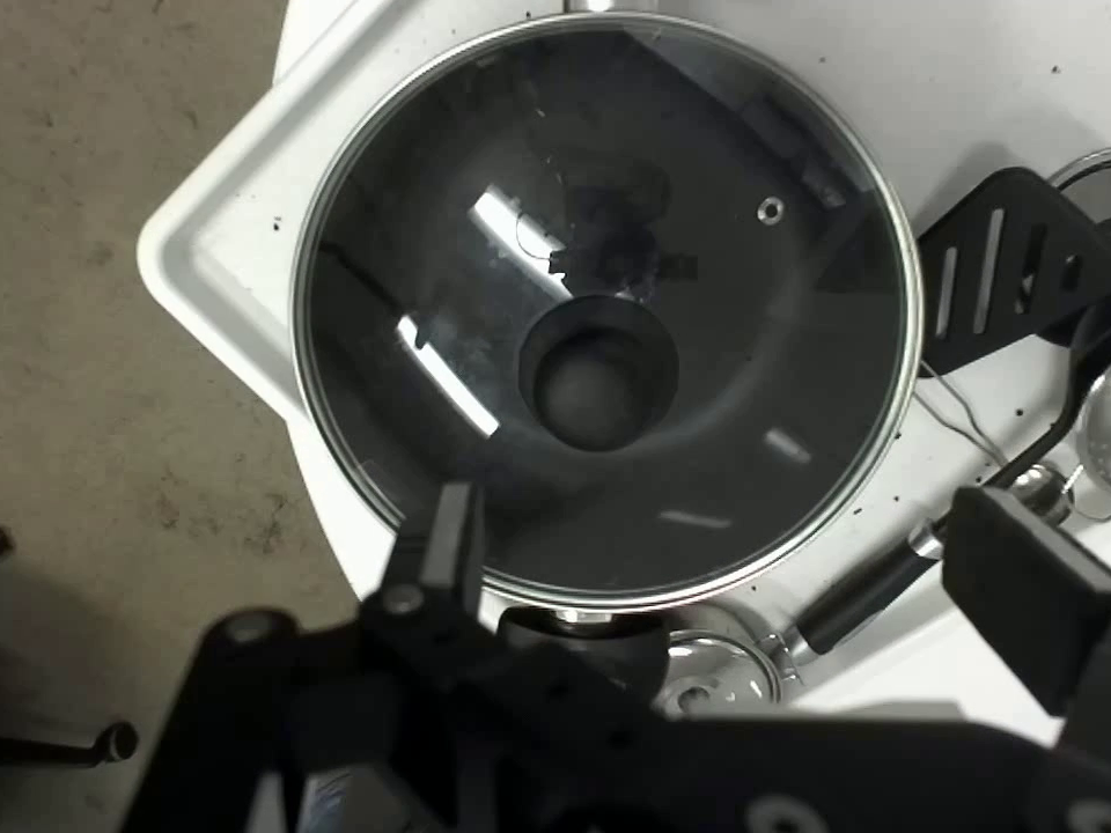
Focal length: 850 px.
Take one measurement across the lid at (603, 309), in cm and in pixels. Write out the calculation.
Real size ≈ 24.0 cm
Opposite edges: (348, 146), (865, 476)
Size in the image = √((865 - 348)² + (476 - 146)²) = 613 px
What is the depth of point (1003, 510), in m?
0.144
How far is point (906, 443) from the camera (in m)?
0.439
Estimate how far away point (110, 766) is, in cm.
159.3
